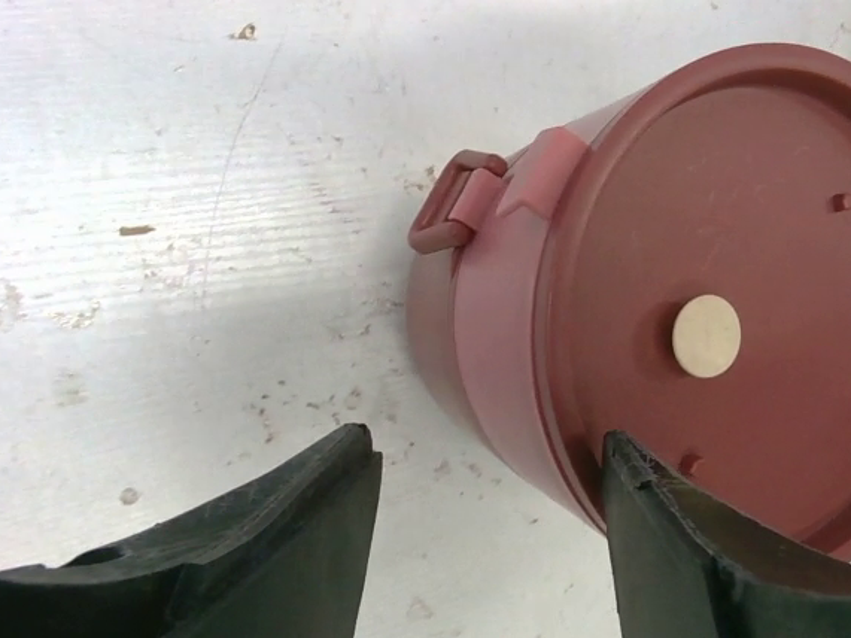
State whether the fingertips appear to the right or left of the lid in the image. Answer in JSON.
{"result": "left"}
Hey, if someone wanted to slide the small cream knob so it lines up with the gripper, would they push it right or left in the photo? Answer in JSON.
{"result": "left"}
